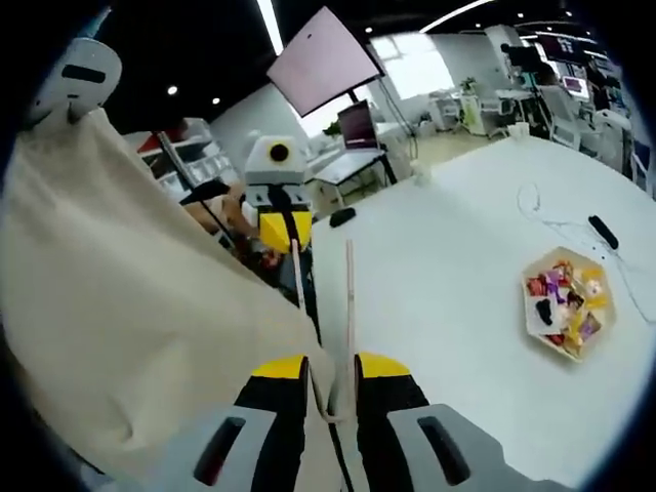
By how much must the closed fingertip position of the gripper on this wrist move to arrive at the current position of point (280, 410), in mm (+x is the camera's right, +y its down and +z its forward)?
(-28, -4, -71)

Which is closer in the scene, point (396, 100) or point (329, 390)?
point (329, 390)

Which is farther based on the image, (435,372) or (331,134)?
(331,134)

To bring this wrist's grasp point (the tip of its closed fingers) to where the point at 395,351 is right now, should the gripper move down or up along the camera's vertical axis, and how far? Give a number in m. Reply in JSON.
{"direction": "down", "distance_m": 0.104}

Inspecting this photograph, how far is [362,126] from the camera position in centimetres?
84.8

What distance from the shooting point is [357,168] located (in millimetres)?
831

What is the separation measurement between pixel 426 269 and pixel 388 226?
21.6 cm

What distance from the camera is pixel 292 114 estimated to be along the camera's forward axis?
12.286ft

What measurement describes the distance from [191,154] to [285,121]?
2265 mm

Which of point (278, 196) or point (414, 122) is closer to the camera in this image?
point (278, 196)

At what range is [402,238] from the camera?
1.749 feet

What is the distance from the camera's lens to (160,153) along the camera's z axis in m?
1.436

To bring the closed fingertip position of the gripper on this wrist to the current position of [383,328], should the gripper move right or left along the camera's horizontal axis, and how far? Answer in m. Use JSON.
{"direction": "right", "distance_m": 0.082}

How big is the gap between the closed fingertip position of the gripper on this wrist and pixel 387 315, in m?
0.279

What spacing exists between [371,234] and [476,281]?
33.5cm

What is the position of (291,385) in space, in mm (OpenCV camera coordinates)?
(-16, 52, 74)

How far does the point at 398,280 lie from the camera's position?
437 millimetres

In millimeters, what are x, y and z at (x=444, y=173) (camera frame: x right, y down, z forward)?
(416, -296, 689)

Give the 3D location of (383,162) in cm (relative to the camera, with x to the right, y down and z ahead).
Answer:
(26.2, -46.0, 100.6)

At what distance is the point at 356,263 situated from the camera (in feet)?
1.781

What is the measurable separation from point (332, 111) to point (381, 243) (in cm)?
434.8

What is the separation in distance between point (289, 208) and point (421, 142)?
4.551m

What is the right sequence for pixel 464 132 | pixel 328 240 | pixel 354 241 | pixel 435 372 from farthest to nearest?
pixel 464 132 → pixel 328 240 → pixel 354 241 → pixel 435 372

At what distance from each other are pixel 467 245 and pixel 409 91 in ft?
17.178

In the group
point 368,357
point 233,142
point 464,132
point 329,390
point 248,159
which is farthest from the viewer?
point 233,142

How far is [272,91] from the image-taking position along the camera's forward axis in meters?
3.433

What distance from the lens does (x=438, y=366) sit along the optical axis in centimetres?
26.3
